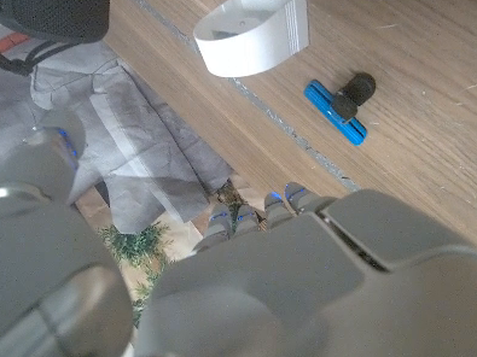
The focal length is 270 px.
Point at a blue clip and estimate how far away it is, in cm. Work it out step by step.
Pixel: (352, 128)
Edge pixels: (308, 85), (362, 139)
Apparent size = sqrt((362 - 308)^2 + (139 - 85)^2) = 76 px
Real size: about 7.4 cm
Depth = focal length * real size / apparent size = 270 * 7.4 / 76 = 26.3 cm
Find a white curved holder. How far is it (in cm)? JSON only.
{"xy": [252, 31], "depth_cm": 20.5}
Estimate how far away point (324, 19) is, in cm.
22.9
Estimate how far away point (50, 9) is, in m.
0.179
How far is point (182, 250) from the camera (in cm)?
53.4
